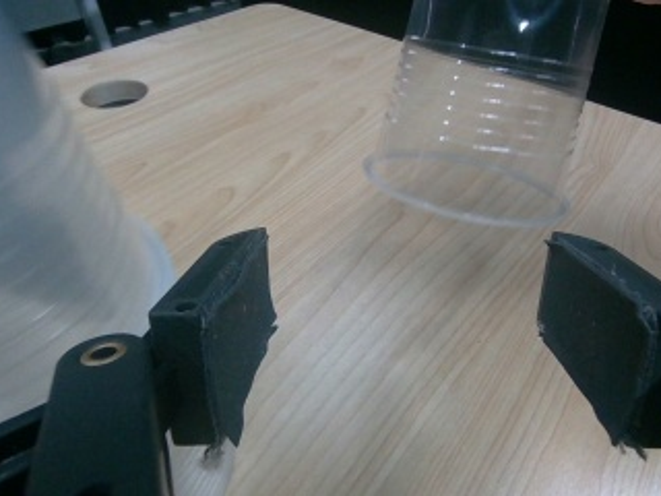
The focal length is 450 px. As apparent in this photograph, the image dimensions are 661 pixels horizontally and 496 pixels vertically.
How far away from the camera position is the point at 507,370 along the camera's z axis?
187 mm

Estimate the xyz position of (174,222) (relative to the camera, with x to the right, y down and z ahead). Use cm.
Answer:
(-8.7, -1.4, 25.9)

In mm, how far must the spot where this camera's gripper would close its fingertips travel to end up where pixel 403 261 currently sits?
123

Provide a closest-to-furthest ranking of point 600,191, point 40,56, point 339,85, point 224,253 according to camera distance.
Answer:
1. point 224,253
2. point 600,191
3. point 339,85
4. point 40,56

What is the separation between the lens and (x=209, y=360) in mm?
69

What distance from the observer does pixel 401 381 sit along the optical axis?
18.5 centimetres

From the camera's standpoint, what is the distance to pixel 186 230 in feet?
0.833

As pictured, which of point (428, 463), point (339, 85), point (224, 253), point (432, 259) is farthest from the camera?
point (339, 85)

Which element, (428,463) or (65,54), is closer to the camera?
(428,463)

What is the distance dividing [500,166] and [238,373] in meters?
0.088

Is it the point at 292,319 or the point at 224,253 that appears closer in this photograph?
the point at 224,253

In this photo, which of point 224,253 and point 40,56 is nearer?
point 224,253

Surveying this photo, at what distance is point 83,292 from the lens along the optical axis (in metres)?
0.082

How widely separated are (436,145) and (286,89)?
10.94 inches

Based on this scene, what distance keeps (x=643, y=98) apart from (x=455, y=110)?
50.6cm

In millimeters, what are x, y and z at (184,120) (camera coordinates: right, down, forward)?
(-107, -94, 341)

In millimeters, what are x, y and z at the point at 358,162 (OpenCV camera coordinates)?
(19, -57, 300)

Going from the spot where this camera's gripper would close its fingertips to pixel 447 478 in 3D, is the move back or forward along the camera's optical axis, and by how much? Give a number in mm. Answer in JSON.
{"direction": "forward", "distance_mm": 45}

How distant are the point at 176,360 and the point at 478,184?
0.092 m

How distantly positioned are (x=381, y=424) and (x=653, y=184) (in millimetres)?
248

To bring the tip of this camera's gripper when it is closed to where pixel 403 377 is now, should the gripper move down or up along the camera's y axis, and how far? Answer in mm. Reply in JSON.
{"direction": "down", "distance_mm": 47}

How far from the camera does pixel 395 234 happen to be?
24.9 cm

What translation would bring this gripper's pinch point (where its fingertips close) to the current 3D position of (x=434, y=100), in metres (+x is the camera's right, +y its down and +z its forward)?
(0.011, -0.050, 0.013)

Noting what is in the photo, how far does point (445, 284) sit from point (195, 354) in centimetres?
17.3

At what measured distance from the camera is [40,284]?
78 mm

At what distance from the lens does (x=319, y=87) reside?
0.380 metres

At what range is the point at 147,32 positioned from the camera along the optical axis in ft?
6.911
